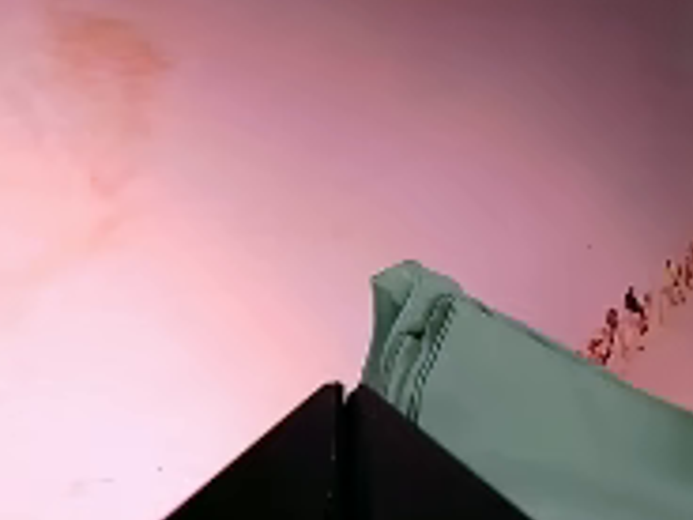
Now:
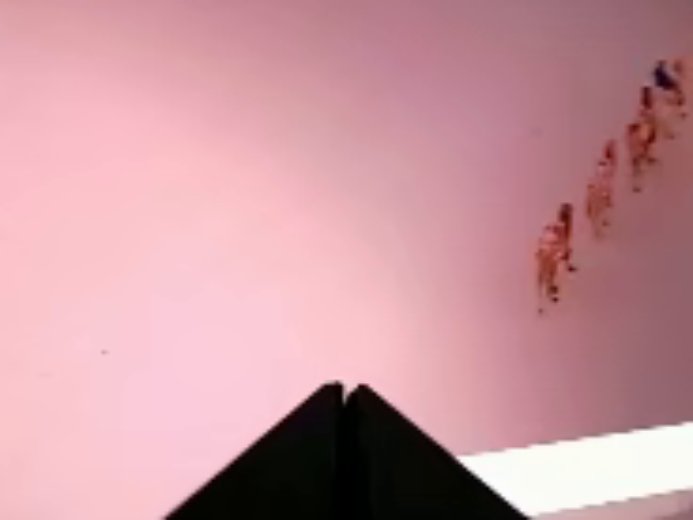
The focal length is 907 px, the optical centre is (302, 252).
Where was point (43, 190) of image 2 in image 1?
[142, 315]
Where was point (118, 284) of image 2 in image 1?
[190, 412]
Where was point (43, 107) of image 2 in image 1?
[157, 243]
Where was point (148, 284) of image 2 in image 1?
[215, 417]
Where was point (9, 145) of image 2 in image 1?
[122, 270]
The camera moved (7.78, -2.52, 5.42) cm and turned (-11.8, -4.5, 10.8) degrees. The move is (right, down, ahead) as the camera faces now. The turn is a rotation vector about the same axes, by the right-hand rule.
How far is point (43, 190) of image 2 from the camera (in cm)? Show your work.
Same point in image 1: (142, 315)
Lens distortion: small
With the camera's turn undone = (142, 315) rotated by (11.8, 4.5, -10.8) degrees = (211, 151)
Parallax in x = 211 - 43 = 168 px
Pixels from centre = 211 - 302 = -91 px
Depth = (focal length * move right - pixels from centre * move ahead) / parallax = (907 * 7.78 - (-91) * 5.42) / 168 = (7056.46 - (-493.22)) / 168 = 7549.68 / 168 = 44.9 cm
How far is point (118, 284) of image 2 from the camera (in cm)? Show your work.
Same point in image 1: (190, 412)
Lens distortion: small
With the camera's turn undone = (190, 412) rotated by (11.8, 4.5, -10.8) degrees = (277, 235)
Parallax in x = 277 - 118 = 159 px
Pixels from centre = 277 - 302 = -25 px
Depth = (focal length * move right - pixels from centre * move ahead) / parallax = (907 * 7.78 - (-25) * 5.42) / 159 = (7056.46 - (-135.5)) / 159 = 7191.96 / 159 = 45.2 cm
